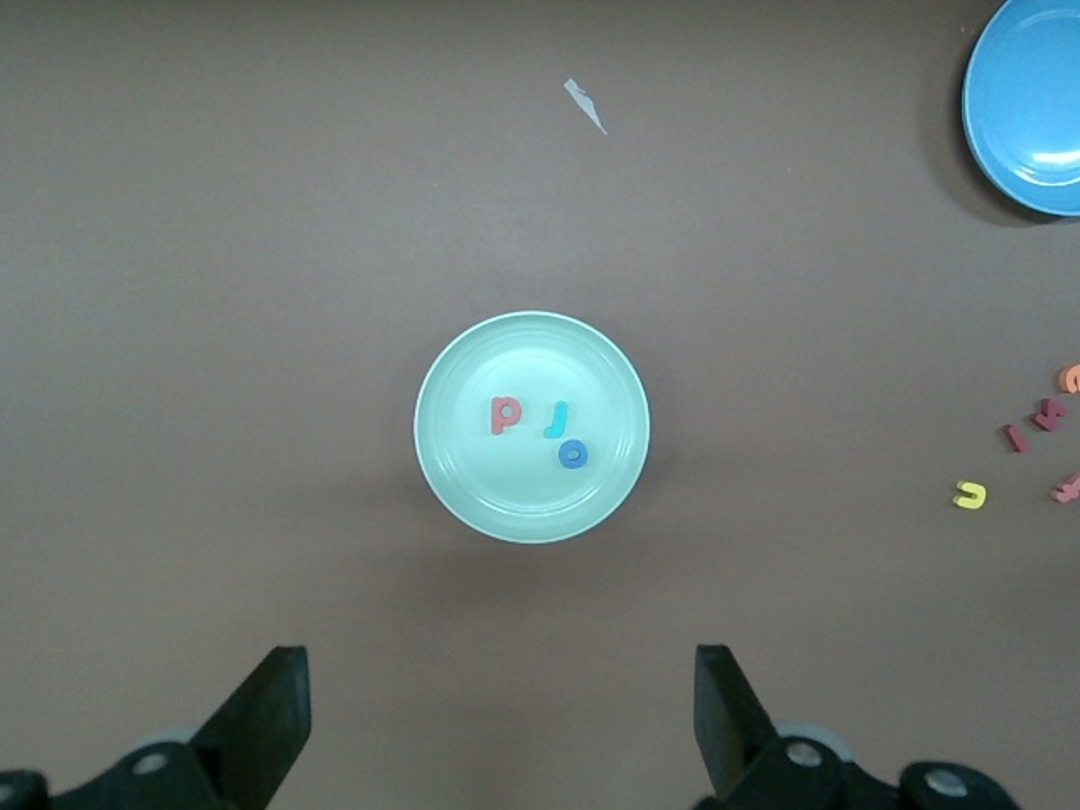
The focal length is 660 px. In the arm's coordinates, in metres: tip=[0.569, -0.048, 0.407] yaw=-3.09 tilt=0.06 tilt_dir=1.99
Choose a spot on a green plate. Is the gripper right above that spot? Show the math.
Green plate: pixel (530, 429)
Spot straight below the gripper: (523, 417)
Offset right in the image ~ 0.006 m
Offset up in the image ~ -0.010 m
Image right, in the arm's axes = (cos(yaw), sin(yaw)) = (cos(-3.09), sin(-3.09)) = (-0.999, -0.052)
Image up, in the arm's axes = (-sin(yaw), cos(yaw)) = (0.052, -0.999)
Move = offset right * image right + offset up * image up = 0.006 * (-0.999, -0.052) + (-0.010) * (0.052, -0.999) = (-0.007, 0.010) m
New position = tip + move = (0.569, -0.048) + (-0.007, 0.010) = (0.562, -0.038) m
Distance to move = sqrt((-0.007)**2 + 0.010**2) = 0.012 m
Lined up (within 0.02 m)? 0.012 < 0.02, so yes
